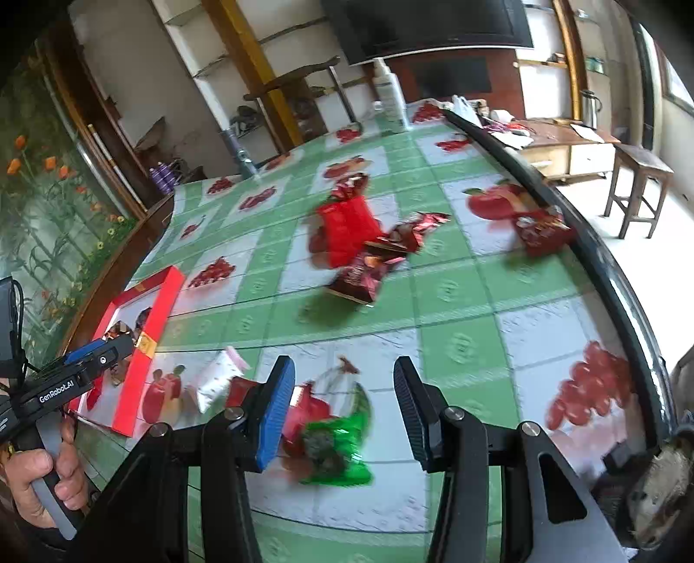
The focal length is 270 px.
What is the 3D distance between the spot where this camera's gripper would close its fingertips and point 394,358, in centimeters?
6.1

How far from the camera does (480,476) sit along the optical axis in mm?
48

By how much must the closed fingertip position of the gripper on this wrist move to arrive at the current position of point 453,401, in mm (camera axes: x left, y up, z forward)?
(-66, -30, 15)

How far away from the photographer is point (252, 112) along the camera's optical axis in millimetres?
1267

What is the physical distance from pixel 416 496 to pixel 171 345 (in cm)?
31.2

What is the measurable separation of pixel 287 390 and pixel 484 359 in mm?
125

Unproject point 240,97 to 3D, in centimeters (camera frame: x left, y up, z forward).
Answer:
(61.6, 117.1, 119.1)

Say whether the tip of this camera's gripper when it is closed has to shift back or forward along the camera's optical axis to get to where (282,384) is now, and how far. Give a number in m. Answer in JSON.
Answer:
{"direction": "back", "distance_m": 0.030}

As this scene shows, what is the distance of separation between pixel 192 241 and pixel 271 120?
3.924 feet

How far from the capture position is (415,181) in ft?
1.057

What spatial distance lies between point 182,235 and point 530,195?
669 mm

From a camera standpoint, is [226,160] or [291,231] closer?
[291,231]

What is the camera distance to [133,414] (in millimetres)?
220

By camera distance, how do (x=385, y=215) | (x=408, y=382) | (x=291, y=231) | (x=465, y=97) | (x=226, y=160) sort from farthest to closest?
(x=226, y=160), (x=465, y=97), (x=291, y=231), (x=385, y=215), (x=408, y=382)

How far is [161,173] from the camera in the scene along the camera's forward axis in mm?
1246

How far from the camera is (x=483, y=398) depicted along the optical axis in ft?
0.452

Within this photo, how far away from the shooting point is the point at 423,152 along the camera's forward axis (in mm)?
379

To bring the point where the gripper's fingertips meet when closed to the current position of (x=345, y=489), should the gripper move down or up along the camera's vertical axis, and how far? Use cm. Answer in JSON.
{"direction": "down", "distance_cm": 8.2}

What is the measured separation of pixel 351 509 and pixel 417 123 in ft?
2.113

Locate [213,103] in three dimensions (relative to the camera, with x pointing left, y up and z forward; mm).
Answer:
(761, 1112, 1132)

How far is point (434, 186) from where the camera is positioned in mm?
301

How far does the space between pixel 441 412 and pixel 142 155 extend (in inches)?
76.85

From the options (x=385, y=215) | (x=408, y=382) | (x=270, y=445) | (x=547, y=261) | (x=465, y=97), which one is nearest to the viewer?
(x=270, y=445)

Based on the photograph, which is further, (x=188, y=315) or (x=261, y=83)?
(x=261, y=83)

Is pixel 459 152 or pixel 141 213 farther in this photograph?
pixel 141 213

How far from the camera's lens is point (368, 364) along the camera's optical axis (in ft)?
0.600

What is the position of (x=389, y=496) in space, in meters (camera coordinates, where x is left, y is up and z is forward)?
(-0.026, -0.117, 0.119)
